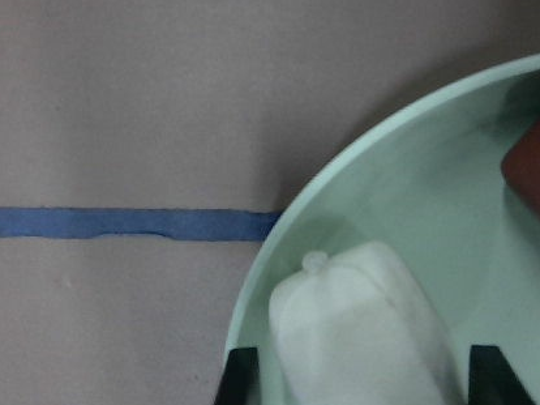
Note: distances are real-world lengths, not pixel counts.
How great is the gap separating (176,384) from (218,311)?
33 millimetres

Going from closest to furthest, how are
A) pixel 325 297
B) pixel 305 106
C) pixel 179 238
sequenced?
pixel 325 297 → pixel 305 106 → pixel 179 238

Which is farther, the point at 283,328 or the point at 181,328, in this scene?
the point at 181,328

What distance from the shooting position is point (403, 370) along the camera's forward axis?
145 mm

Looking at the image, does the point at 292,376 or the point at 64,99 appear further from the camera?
the point at 64,99

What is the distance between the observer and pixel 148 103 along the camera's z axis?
0.584 feet

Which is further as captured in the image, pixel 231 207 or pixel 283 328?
pixel 231 207

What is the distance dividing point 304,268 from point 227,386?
0.119 feet

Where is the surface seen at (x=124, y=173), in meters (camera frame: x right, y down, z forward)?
(-0.044, -0.009, 0.188)

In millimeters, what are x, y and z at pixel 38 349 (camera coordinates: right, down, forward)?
(-78, 49, 216)

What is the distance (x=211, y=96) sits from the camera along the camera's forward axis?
17.4 cm

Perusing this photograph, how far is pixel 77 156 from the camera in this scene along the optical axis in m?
0.188

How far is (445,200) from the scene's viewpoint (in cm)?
16.4

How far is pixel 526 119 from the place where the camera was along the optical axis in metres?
0.150

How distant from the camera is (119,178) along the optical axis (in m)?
0.189

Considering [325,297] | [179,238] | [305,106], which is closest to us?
[325,297]

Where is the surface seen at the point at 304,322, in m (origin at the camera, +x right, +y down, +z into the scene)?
(0.009, 0.029, 0.150)

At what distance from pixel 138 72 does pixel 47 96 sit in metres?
0.029

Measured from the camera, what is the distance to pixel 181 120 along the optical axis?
0.585 ft

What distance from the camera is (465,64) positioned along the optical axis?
159 mm

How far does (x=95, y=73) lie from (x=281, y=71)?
0.175 feet

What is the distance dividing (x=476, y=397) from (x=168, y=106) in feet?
0.367

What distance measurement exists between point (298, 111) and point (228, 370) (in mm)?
73
